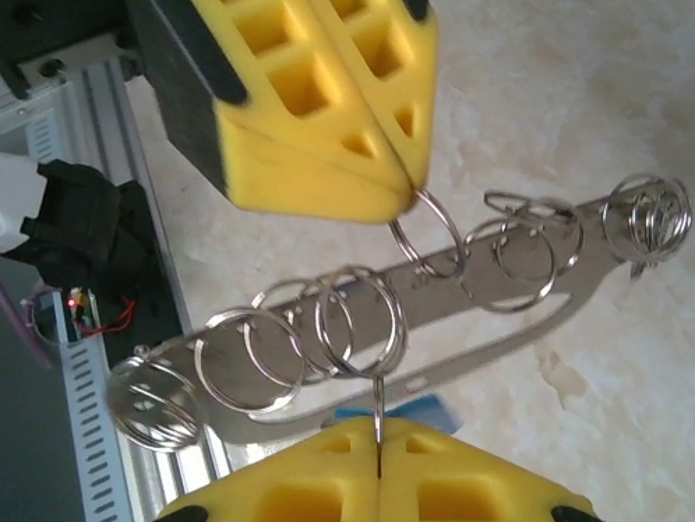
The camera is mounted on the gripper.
### I'm wondering how far pixel (480,402) is from pixel (547,349). I need it in centimeters.
7.0 cm.

### Let me know the depth of pixel (110,4). I need it in centimeters.
12.9 cm.

### What depth does the camera see pixel (66,244) at? I need it in centimeters.
42.4 cm.

### What's the camera's distance to pixel (667,172)? I need it in centimeters.
47.6 cm.

### What's the distance to pixel (624,438) from the camera position? I need it in centimeters.
40.8 cm.

### How far does the camera sit from pixel (480,402)? I need it in centimeters.
44.1 cm.

### 19 cm: is pixel (229,74) farther than that from the camera? Write 1 for yes and 0 for no.
0

